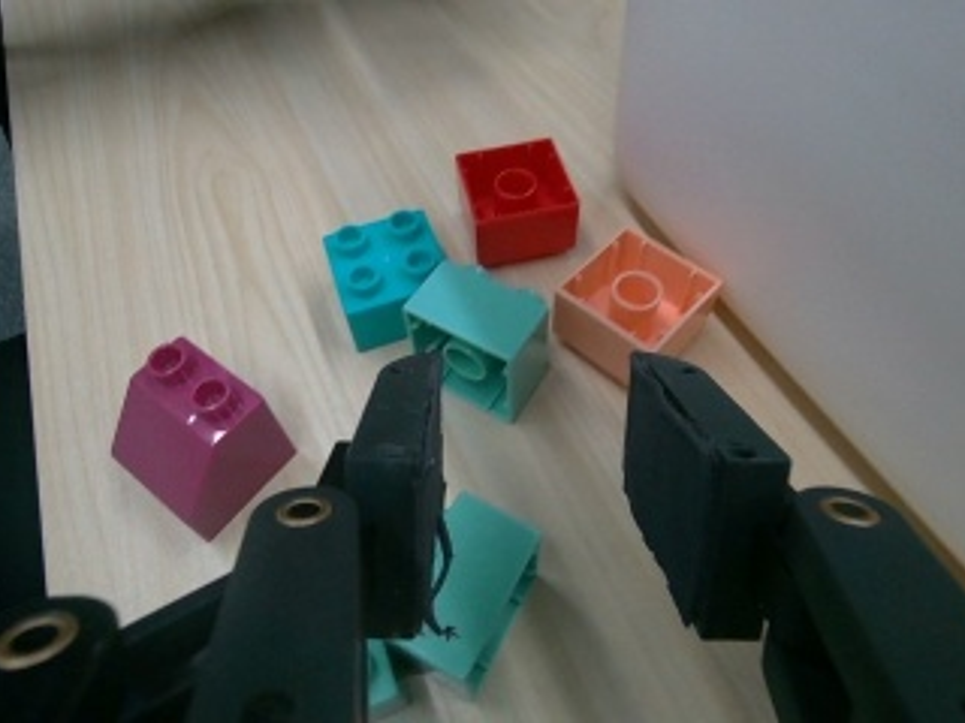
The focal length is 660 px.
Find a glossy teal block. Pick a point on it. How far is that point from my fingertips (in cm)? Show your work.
Where the fingertips would meet: at (530, 399), depth ≈ 11.2 cm
Glossy teal block: at (384, 251), depth ≈ 18.9 cm
Ahead = object depth - fingertip depth = 18.9 - 11.2 = 7.7 cm
Right of the fingertips ≈ -3.6 cm
Down from the fingertips ≈ -3.8 cm
Distance = √(ahead² + right² + down²) = √(7.7² + (-3.6)² + (-3.8)²) = 9.3 cm
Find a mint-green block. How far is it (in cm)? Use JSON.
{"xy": [471, 317], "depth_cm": 15.9}
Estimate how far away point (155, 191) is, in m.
0.235
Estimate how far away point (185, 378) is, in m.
0.154
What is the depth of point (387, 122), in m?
0.252
